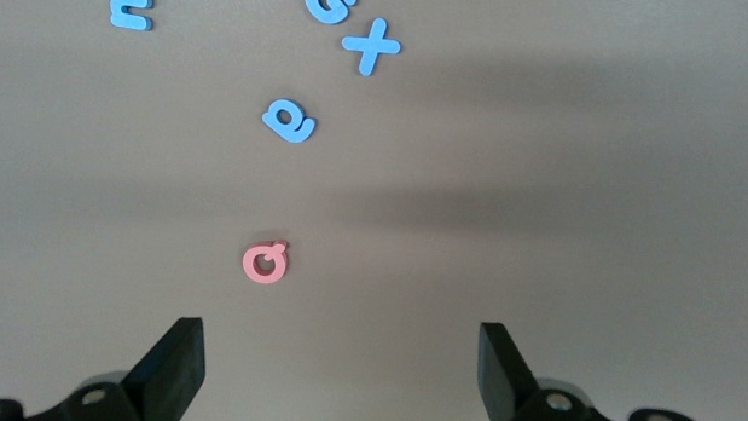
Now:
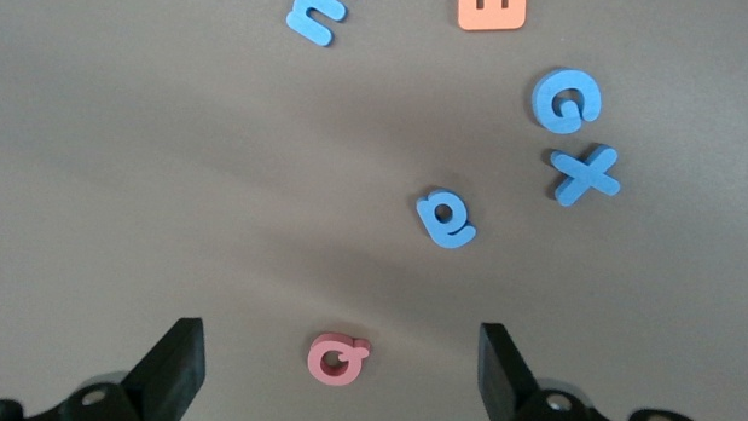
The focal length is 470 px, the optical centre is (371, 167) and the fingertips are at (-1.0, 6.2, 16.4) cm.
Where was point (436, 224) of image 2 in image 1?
[283, 127]
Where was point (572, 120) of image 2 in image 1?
[339, 8]
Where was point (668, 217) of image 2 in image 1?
[448, 53]
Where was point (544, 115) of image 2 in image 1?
[318, 14]
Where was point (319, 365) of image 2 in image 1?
[254, 270]
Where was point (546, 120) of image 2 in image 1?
[321, 16]
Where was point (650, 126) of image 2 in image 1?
out of view
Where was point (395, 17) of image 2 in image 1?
out of view
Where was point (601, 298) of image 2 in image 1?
[431, 137]
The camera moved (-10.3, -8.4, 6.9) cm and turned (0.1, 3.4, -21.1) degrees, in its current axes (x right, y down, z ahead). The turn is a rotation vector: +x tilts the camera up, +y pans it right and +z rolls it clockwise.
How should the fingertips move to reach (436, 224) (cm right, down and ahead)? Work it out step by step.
Same point in image 1: (283, 127)
Lens distortion: small
With the camera's turn undone = (283, 127) rotated by (-0.1, -3.4, 21.1) degrees = (275, 93)
Disparity in x = 275 − 436 = -161 px
Pixels from centre = 275 − 371 = -96 px
Depth = (focal length × move right − pixels from centre × move ahead) ÷ disparity = (470 × (-10.3) − (-96) × 6.9) ÷ (-161) = (-4841 − (-662.4)) ÷ (-161) = -4178.6 ÷ (-161) = 26.0 cm
Right of the camera = (x − centre x) × depth ÷ focal length = (436 − 371) × 26.0 ÷ 470 = 3.6 cm
Down from the camera = (y − centre y) × depth ÷ focal length = (224 − 167) × 26.0 ÷ 470 = 3.2 cm
From the fingertips = (right, down, depth) − fingertips = (3.6, 3.2, 26.0) − (-1.0, 6.2, 16.4) = (4.6, -3.0, 9.6) cm
Would closing now pinch that exact spot? no
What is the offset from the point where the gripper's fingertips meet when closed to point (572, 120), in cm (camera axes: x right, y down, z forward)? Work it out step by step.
Same point in image 1: (339, 8)
Lens distortion: small
With the camera's turn undone = (339, 8) rotated by (-0.1, -3.4, 21.1) degrees = (371, 3)
Disparity in x = 371 − 572 = -201 px
Pixels from centre = 371 − 371 = 0 px
Depth = (focal length × move right − pixels from centre × move ahead) ÷ disparity = (470 × (-10.3) − 0 × 6.9) ÷ (-201) = (-4841 − 0) ÷ (-201) = -4841 ÷ (-201) = 24.1 cm
Right of the camera = (x − centre x) × depth ÷ focal length = (572 − 371) × 24.1 ÷ 470 = 10.3 cm
Down from the camera = (y − centre y) × depth ÷ focal length = (120 − 167) × 24.1 ÷ 470 = -2.4 cm
From the fingertips = (right, down, depth) − fingertips = (10.3, -2.4, 24.1) − (-1.0, 6.2, 16.4) = (11.3, -8.6, 7.7) cm
Would closing now pinch that exact spot? no
